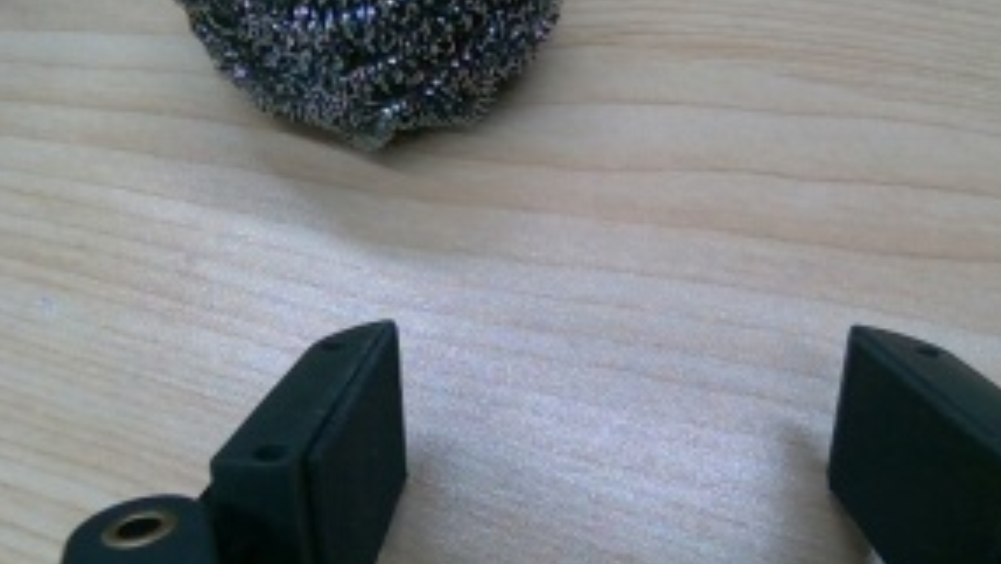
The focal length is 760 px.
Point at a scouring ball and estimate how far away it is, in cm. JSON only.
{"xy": [372, 29], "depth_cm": 11.3}
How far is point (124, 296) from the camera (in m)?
0.122
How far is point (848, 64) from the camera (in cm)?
15.0
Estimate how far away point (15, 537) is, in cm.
10.4
